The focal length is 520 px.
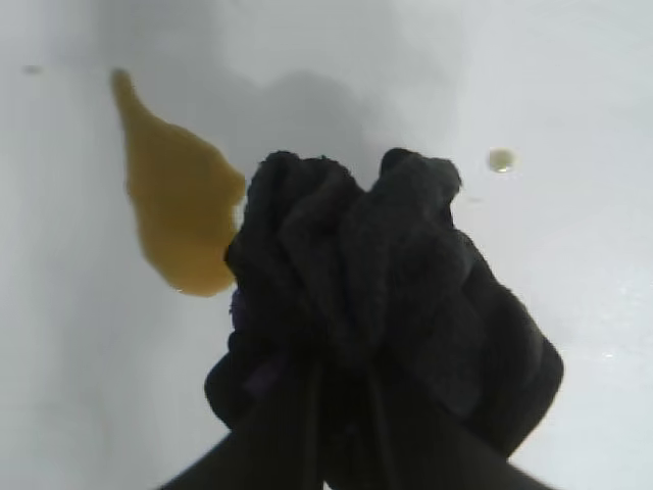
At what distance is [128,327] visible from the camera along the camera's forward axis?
279 mm

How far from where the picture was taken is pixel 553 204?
238 mm

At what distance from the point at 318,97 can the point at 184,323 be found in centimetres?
13.4

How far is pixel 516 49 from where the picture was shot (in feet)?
0.768

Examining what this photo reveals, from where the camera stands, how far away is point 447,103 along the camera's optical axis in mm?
240

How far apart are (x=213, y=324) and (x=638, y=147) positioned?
0.707 feet

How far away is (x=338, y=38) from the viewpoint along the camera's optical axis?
0.799ft

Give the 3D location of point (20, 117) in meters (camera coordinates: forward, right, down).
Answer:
(0.275, -0.161, -0.060)

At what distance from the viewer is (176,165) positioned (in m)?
0.262

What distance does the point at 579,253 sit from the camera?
9.38 inches

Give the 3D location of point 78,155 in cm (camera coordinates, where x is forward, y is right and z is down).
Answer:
(27.3, -13.0, -4.0)

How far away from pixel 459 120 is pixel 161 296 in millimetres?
173

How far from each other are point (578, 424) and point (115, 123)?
0.268 metres

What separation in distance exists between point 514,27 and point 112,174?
206 millimetres

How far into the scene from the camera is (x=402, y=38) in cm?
24.0

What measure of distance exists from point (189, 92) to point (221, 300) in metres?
0.105

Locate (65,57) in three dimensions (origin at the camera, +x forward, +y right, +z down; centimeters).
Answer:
(26.6, -13.3, -8.9)

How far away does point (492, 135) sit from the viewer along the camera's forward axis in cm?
23.9
